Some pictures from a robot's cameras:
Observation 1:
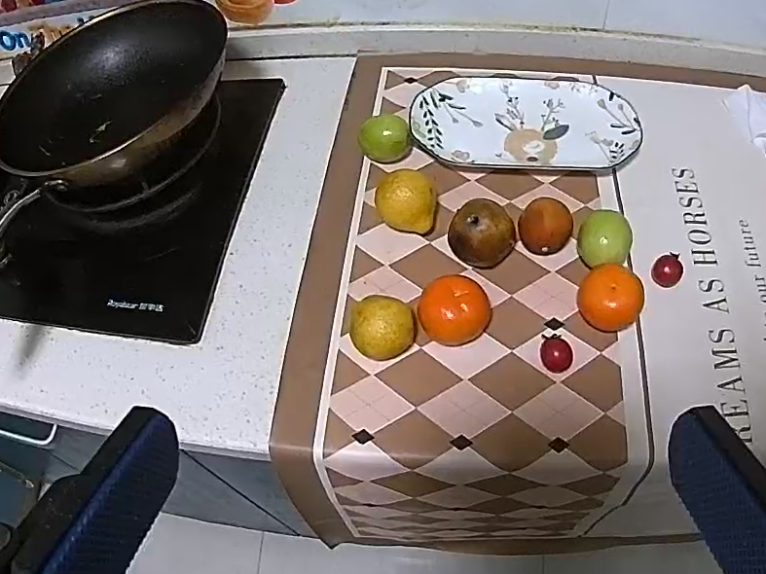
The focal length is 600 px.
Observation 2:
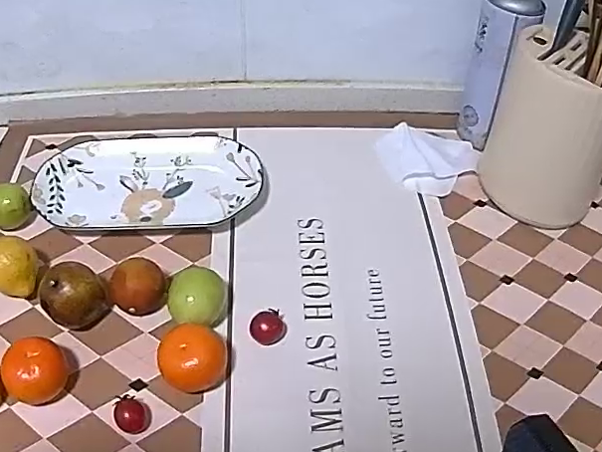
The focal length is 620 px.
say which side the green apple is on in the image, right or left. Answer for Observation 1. right
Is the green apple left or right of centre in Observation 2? left
